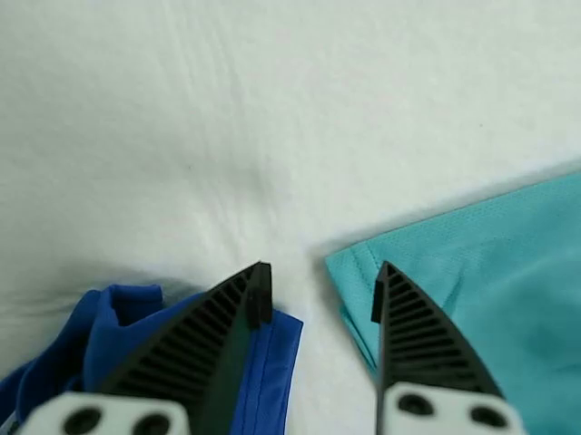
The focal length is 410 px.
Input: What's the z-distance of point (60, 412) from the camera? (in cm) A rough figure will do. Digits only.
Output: 7
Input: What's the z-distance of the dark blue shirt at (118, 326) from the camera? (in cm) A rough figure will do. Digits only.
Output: 15
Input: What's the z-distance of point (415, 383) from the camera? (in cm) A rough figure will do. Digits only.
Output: 8
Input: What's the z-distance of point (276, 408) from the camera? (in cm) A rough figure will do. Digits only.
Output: 19
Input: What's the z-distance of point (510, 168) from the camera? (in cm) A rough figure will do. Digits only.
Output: 16
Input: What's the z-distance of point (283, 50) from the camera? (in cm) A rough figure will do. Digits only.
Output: 14
